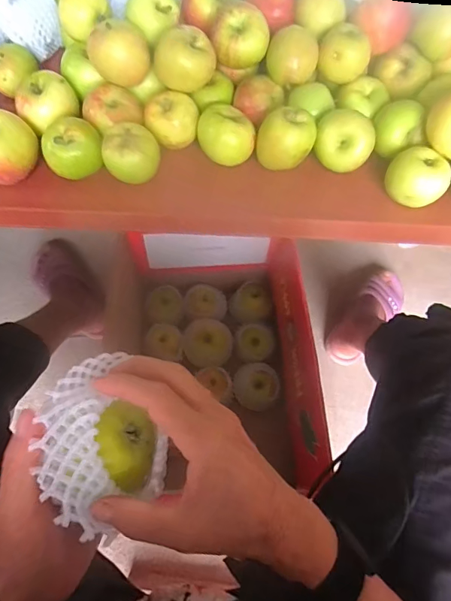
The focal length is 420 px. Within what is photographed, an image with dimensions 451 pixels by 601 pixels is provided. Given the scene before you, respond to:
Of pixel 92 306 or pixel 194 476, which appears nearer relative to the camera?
pixel 194 476

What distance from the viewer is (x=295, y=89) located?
50.0 cm

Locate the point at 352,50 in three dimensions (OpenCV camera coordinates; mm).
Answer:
(138, -273, 461)

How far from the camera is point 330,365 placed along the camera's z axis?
82.3 centimetres

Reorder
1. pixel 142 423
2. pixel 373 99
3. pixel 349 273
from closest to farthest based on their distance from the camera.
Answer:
pixel 142 423
pixel 373 99
pixel 349 273

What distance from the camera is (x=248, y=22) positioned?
458 millimetres

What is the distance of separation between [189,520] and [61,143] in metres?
0.377

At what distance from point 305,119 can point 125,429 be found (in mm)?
359

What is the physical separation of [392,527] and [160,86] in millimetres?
503

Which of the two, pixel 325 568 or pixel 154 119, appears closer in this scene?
pixel 325 568

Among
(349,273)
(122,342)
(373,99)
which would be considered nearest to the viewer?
(373,99)

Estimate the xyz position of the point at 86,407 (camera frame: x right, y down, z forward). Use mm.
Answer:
(-79, 61, 240)

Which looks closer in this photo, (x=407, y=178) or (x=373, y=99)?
(x=407, y=178)

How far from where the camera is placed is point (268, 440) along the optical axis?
73.7cm

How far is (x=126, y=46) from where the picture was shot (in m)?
0.443

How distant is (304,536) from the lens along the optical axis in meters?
0.238

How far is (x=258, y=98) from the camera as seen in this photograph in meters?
0.481

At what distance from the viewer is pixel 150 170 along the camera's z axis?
459 mm

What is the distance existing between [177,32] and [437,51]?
30.1 centimetres

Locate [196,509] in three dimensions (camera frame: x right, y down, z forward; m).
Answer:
(-0.016, 0.114, 0.230)

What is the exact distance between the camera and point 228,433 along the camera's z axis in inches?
9.58

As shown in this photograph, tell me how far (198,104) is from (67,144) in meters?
0.158

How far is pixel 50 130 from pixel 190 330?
416 millimetres
